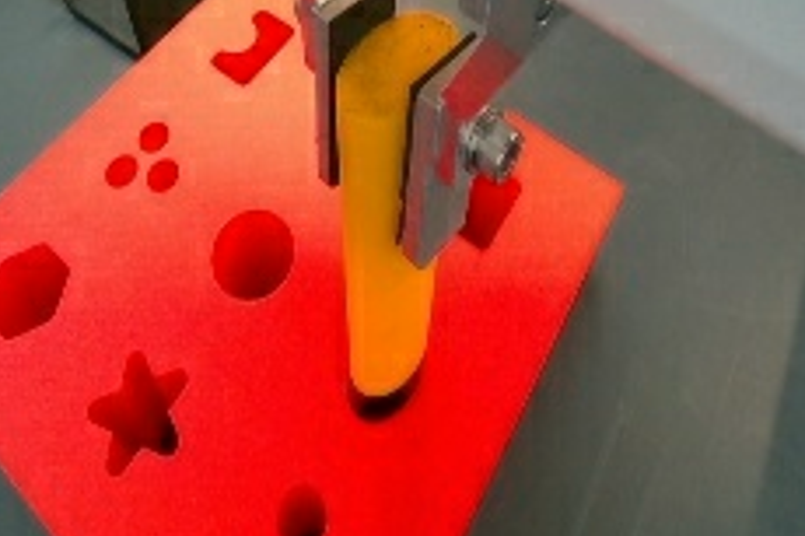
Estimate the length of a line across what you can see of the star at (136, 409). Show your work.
Real size: about 3.2 cm
Endpoints: (98, 424), (179, 393)
Apparent size = sqrt((179 - 98)^2 + (424 - 393)^2) = 87 px
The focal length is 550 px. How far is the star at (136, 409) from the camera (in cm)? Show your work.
Depth = focal length * real size / apparent size = 550 * 3.2 / 87 = 20.2 cm
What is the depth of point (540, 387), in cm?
26.1
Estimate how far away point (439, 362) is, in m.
0.212
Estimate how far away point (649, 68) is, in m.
0.349
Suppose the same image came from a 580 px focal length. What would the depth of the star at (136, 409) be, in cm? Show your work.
Depth = focal length * real size / apparent size = 580 * 3.2 / 87 = 21.3 cm
